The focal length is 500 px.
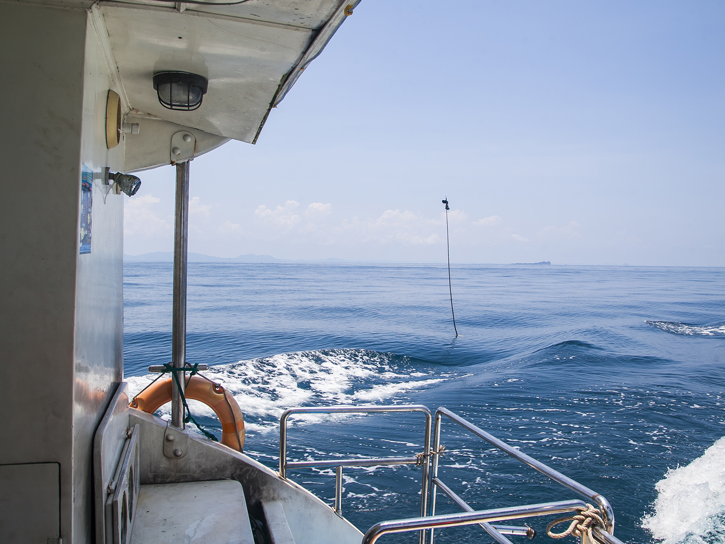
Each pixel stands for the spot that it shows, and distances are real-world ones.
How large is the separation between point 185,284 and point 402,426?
19.6 ft

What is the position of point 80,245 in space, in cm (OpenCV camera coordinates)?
(-82, -8, 146)

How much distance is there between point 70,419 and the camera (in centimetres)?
140

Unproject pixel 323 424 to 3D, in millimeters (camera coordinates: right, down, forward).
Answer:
(-640, 2489, 8191)

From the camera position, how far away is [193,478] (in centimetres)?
273

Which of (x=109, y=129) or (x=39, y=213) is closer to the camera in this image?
(x=39, y=213)

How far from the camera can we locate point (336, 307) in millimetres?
27367

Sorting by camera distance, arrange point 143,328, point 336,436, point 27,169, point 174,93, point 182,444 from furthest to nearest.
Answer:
point 143,328, point 336,436, point 182,444, point 174,93, point 27,169

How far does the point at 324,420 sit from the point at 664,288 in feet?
156

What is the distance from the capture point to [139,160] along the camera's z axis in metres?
2.74

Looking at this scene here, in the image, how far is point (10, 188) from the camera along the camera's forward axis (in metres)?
1.34

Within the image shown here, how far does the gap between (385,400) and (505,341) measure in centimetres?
904

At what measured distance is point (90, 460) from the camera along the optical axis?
1657 millimetres

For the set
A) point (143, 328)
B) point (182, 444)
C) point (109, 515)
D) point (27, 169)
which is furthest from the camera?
point (143, 328)

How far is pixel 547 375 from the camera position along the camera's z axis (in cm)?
1151

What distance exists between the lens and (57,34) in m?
1.39

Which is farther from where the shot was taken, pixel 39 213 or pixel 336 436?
pixel 336 436

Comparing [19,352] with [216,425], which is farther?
[216,425]

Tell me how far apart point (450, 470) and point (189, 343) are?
11460 mm

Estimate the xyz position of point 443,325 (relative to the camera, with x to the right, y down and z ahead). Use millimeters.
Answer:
(3409, 2234, 20934)

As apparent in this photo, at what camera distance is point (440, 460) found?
6.69 metres

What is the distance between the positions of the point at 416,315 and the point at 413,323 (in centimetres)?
307

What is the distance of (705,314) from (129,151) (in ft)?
97.5
